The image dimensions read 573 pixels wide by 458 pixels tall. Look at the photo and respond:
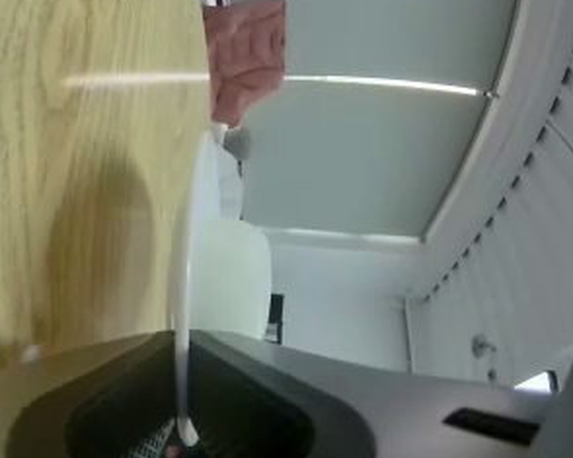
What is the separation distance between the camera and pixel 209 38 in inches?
46.26

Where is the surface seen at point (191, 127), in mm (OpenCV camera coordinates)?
(-100, -113, 300)

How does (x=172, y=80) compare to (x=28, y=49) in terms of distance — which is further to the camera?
(x=172, y=80)

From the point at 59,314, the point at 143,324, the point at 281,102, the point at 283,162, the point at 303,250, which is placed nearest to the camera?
the point at 59,314

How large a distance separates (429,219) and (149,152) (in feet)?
10.76

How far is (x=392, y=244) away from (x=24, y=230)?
11.080 feet

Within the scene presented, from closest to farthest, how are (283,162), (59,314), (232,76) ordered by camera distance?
(59,314) → (232,76) → (283,162)

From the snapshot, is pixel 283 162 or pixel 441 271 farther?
pixel 441 271

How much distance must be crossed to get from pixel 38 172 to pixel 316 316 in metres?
3.60

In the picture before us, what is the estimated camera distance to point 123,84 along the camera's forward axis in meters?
0.13

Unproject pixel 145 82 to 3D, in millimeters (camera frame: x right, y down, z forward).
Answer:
(-89, -98, 163)

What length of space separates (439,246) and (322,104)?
1.86 metres

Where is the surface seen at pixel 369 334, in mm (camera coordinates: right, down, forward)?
(974, 1190, 3468)

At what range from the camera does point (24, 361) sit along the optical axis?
0.08 meters

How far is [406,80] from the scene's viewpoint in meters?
2.03

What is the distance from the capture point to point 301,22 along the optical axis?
66.27 inches

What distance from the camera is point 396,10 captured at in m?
1.66

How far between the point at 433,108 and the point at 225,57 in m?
1.61

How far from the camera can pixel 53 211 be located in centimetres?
9.0

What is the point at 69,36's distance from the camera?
0.08m

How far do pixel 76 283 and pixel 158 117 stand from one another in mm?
142

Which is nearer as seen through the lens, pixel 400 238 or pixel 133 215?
pixel 133 215

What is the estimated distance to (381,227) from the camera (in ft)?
10.40
